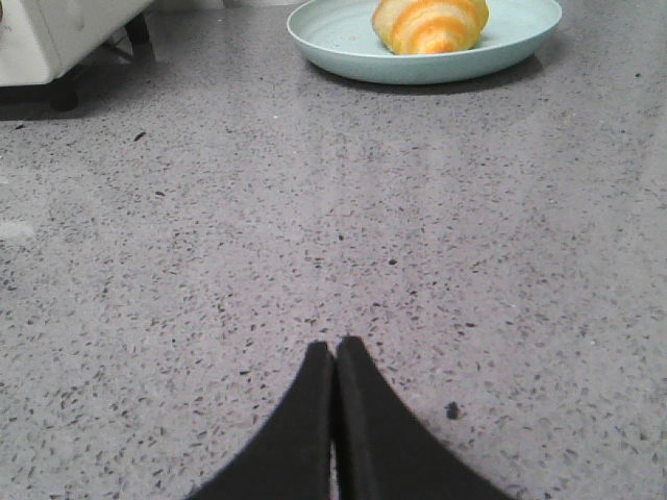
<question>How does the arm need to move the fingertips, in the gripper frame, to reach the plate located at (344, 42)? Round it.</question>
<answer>Right: 1 centimeter / up: 7 centimeters / forward: 36 centimeters.</answer>
